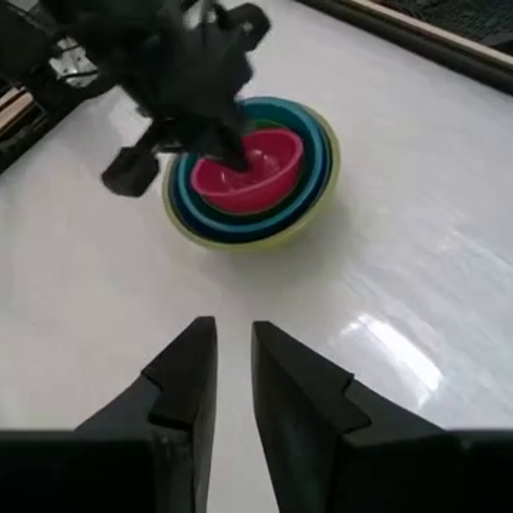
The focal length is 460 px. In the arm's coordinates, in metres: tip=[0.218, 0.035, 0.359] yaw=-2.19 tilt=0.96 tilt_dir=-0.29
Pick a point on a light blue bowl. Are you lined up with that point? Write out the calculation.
Light blue bowl: at (275, 109)
Spot straight below the gripper: (377, 474)
Gap right in the picture ≈ -0.029 m
Gap up in the picture ≈ 0.353 m
Picture right, in the arm's axes = (cos(yaw), sin(yaw)) = (cos(-2.19), sin(-2.19)) = (-0.580, -0.814)
Picture up, in the arm's axes = (-sin(yaw), cos(yaw)) = (0.814, -0.580)
Move = gap right × picture right + gap up × picture up = -0.029 × (-0.580, -0.814) + 0.353 × (0.814, -0.580) = (0.304, -0.181) m
Target = tip + move = (0.218, 0.035) + (0.304, -0.181) = (0.522, -0.146) m
Length of the move = √(0.304² + (-0.181)²) = 0.354 m
Lined up (within 0.02 m)? 0.354 ≥ 0.02, so no
